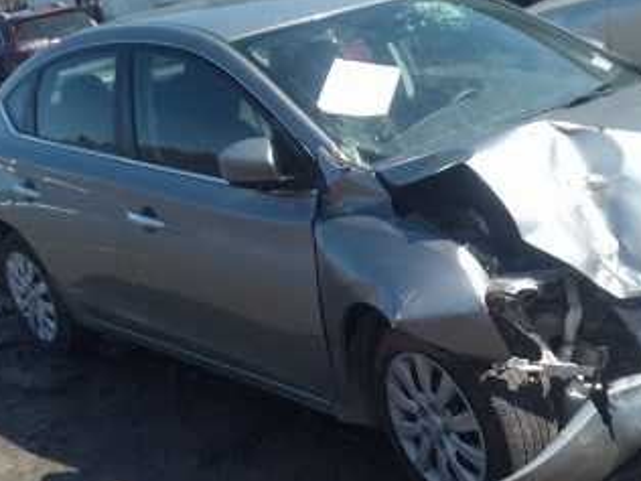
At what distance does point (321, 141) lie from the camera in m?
4.03

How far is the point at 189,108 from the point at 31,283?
2.01 meters

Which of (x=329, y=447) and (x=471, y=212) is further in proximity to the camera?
(x=329, y=447)

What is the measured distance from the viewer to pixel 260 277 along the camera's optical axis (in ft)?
13.7

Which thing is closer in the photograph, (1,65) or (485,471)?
(485,471)

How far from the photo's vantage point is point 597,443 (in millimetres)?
3218

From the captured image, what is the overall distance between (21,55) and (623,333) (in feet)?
50.1

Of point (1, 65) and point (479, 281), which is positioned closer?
point (479, 281)

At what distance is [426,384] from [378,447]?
0.85 m

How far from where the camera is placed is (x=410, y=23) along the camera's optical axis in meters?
4.74

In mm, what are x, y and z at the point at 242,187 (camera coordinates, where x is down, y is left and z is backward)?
(-196, 291, -4244)

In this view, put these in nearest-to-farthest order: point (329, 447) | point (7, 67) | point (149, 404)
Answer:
point (329, 447) → point (149, 404) → point (7, 67)

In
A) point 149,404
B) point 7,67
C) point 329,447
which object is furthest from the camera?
point 7,67

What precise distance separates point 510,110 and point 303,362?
4.15ft

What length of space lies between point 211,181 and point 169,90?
56cm

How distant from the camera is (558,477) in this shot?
3229 mm

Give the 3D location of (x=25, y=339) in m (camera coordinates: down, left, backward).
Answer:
(0.60, 1.76, -6.78)

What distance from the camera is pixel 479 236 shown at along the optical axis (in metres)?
3.59

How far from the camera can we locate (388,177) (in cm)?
376

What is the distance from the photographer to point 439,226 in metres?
3.65

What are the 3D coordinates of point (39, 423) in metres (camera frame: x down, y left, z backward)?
(0.89, 1.36, -5.45)

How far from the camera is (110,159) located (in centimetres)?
505

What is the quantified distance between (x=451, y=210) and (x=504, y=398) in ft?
2.27
